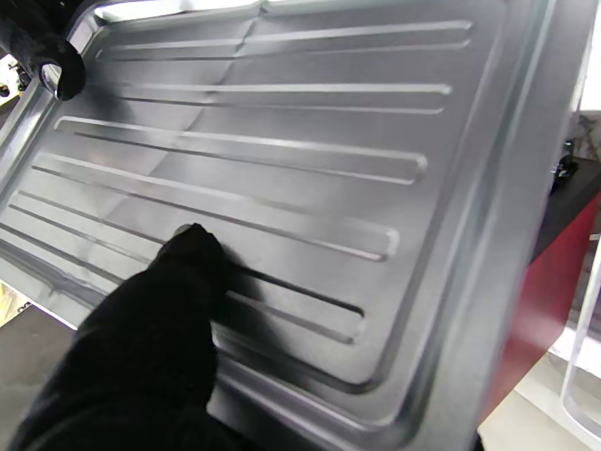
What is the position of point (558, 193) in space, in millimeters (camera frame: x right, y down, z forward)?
(153, -18, 253)

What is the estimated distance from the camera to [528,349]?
0.32 metres

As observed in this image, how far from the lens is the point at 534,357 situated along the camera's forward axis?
1.110 feet

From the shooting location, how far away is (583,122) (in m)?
0.27

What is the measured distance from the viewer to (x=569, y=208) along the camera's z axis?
25.1 centimetres

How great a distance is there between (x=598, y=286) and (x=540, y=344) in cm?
14.0

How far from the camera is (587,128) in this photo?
0.27 m

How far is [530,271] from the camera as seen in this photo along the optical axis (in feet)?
0.79

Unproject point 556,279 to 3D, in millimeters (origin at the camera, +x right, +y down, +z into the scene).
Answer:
(173, 38, 283)

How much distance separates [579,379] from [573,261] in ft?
0.90

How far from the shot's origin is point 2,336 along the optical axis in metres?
0.82

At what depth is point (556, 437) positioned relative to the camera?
1.658 ft

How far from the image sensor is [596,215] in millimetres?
304

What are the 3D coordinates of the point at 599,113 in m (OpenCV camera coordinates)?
(0.180, -0.067, 0.263)
